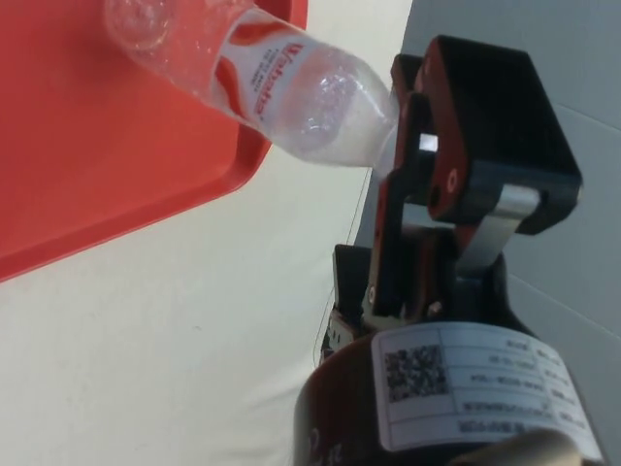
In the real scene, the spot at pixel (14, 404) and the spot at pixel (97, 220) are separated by 173 mm, point to point.
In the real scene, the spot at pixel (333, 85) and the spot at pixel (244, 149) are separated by 257 mm, point to point.
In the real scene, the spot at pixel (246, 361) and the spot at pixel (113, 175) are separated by 386 mm, point to point.
